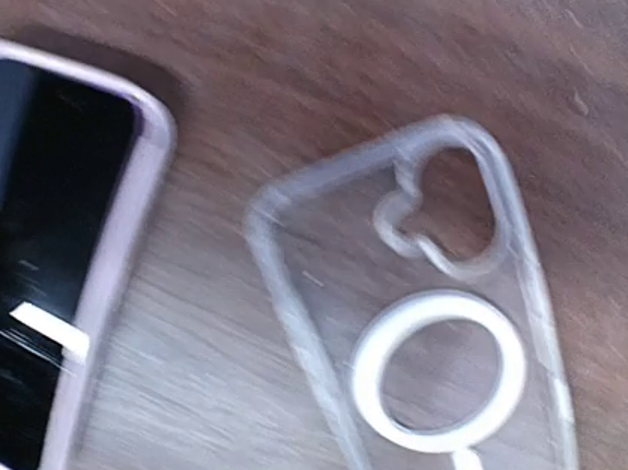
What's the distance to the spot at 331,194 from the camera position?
Approximately 15.1 cm.

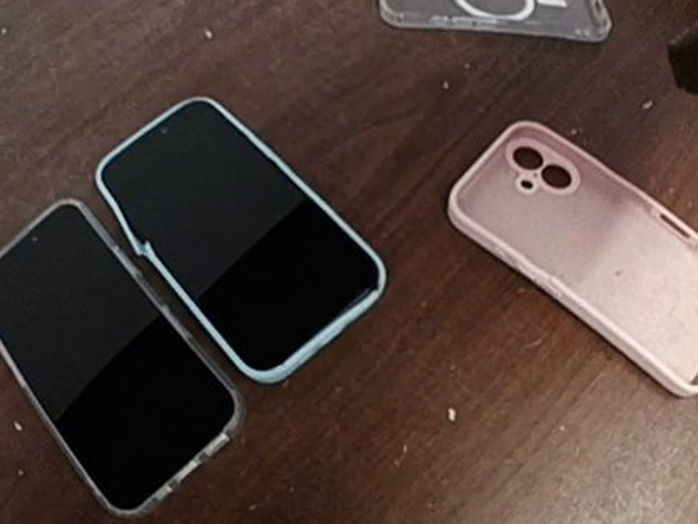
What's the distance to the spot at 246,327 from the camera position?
Approximately 23.1 cm.

